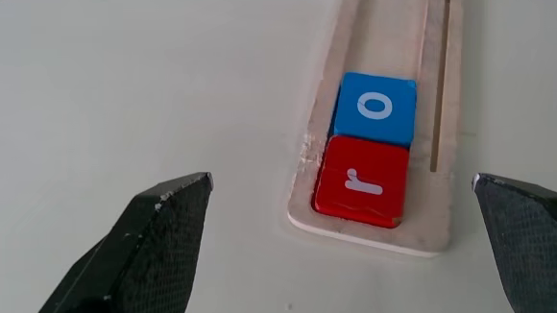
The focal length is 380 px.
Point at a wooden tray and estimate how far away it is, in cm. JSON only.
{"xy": [399, 19], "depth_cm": 17.7}
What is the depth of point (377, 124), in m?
0.150
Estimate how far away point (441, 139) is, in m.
0.151
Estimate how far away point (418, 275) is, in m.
0.128
